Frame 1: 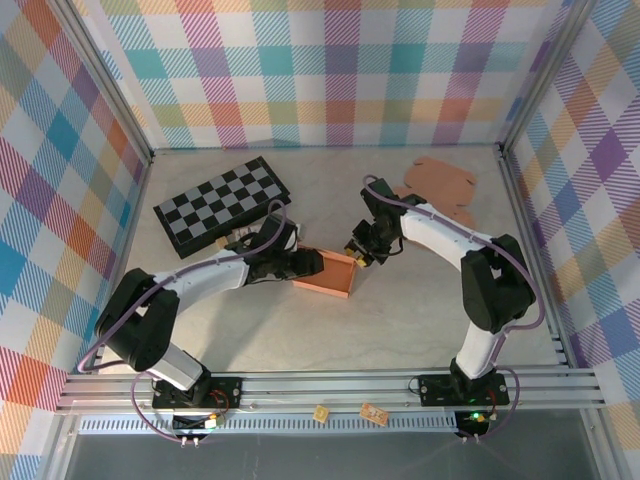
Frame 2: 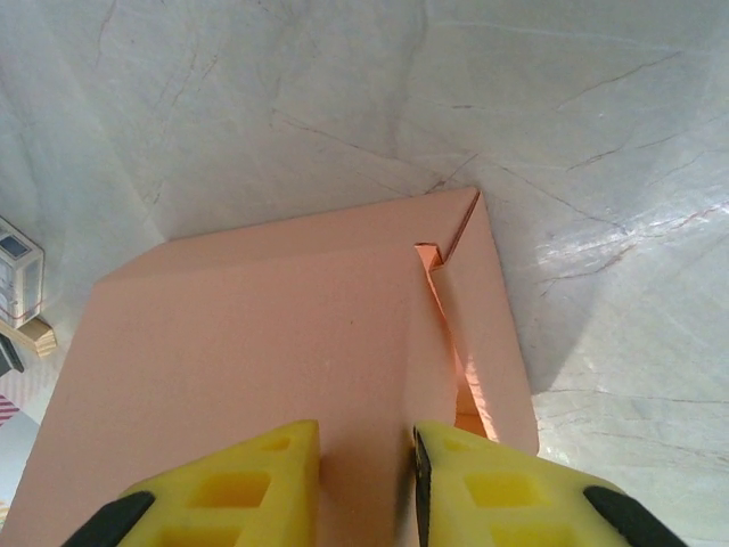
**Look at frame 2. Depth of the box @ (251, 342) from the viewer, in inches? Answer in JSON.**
{"result_in": 4.8}

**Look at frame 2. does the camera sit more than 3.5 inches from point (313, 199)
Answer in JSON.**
{"result": true}

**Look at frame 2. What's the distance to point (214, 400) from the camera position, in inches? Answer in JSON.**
{"result_in": 4.7}

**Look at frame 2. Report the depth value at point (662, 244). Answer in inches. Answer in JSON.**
{"result_in": 4.7}

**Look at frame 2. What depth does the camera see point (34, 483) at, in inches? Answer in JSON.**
{"result_in": 5.6}

